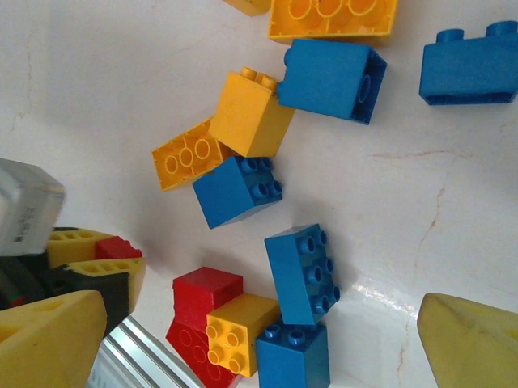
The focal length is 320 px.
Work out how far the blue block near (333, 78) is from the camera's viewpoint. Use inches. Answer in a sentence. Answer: In this image, the depth of the blue block near (333, 78) is roughly 5.6 inches.
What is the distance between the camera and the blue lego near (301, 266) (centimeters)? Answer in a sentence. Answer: The estimated depth of the blue lego near (301, 266) from the camera is 16.3 centimeters.
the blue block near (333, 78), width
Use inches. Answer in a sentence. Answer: The true width of the blue block near (333, 78) is 1.2 inches.
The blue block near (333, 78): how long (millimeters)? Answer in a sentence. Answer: At its longest, the blue block near (333, 78) measures roughly 48 millimeters.
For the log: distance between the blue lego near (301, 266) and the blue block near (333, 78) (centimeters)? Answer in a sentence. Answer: The real-world distance between the blue lego near (301, 266) and the blue block near (333, 78) is approximately 9.2 centimeters.
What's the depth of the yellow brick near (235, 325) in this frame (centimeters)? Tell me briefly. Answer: The yellow brick near (235, 325) sits 18.4 centimeters from the camera.
